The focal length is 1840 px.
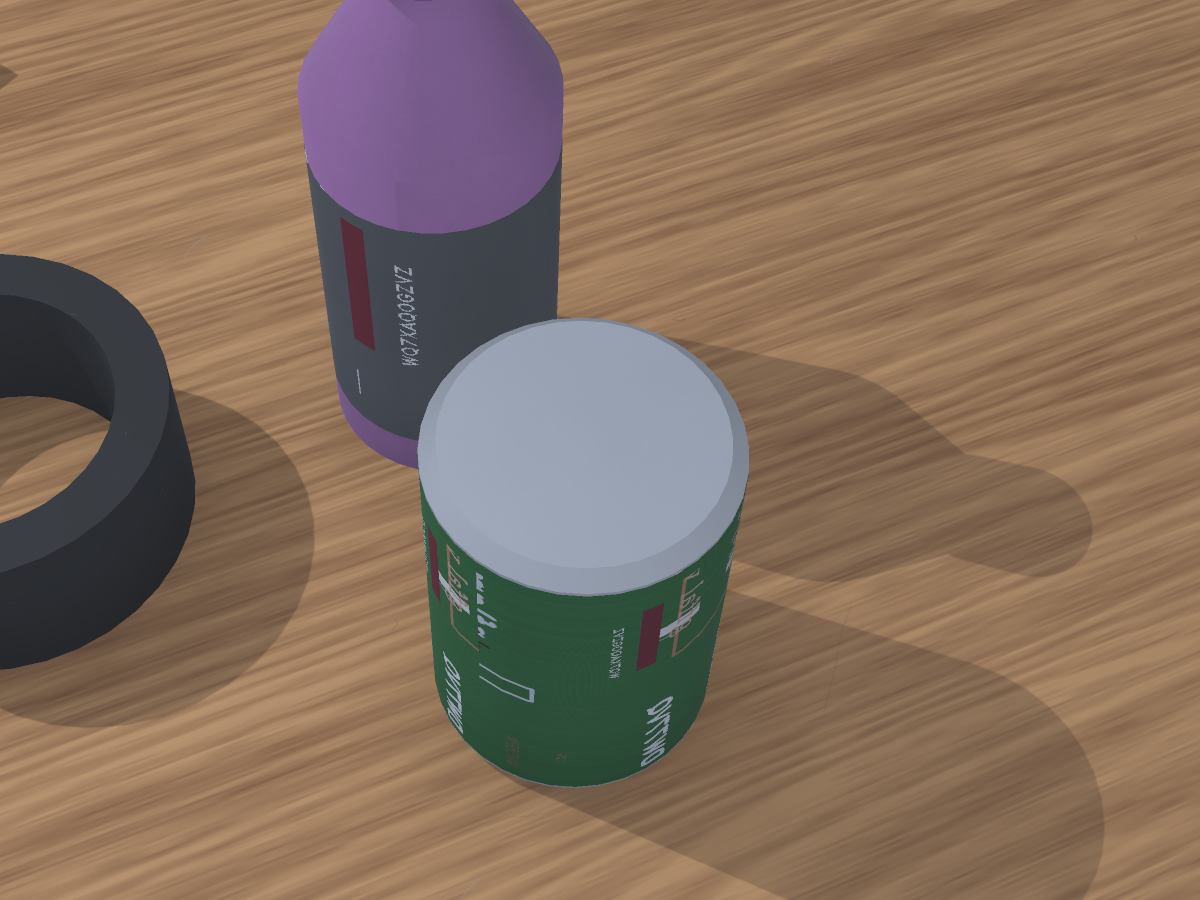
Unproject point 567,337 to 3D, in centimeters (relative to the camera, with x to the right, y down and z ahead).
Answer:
(-0.7, -2.6, 42.1)

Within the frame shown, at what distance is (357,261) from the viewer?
0.46 metres

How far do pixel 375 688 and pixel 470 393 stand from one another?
4.52 inches

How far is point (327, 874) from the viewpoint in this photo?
1.516ft

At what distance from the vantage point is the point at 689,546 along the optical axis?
39.3cm

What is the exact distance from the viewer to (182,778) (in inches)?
18.70

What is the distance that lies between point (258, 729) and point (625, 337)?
0.15 metres

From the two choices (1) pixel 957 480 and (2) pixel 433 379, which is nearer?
(2) pixel 433 379

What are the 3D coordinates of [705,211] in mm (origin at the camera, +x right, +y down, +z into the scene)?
(34, -77, 590)

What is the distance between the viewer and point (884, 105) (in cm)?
61.9

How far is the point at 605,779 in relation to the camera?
47.1 cm

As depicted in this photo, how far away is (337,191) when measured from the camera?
44.3 cm

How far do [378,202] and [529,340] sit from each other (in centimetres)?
5.2

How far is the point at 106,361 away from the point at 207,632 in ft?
0.26

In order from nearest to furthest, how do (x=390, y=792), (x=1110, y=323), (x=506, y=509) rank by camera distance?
(x=506, y=509)
(x=390, y=792)
(x=1110, y=323)

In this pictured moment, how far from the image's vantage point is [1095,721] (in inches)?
19.46

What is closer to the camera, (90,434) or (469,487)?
(469,487)

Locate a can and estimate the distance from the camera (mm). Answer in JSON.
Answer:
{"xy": [578, 545], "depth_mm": 390}
